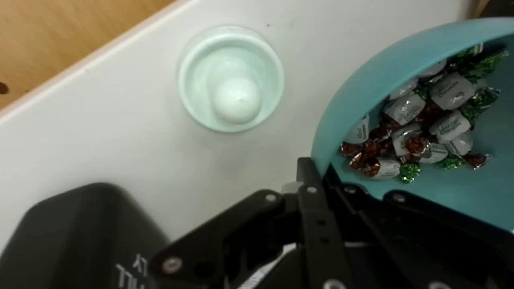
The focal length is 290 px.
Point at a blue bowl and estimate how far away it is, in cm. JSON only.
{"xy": [445, 196], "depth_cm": 23.8}
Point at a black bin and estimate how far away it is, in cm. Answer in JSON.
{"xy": [88, 228], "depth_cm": 27.1}
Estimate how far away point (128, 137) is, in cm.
30.6
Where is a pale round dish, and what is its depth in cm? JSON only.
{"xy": [231, 54], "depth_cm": 26.9}
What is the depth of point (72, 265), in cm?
24.1
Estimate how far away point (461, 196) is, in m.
0.23
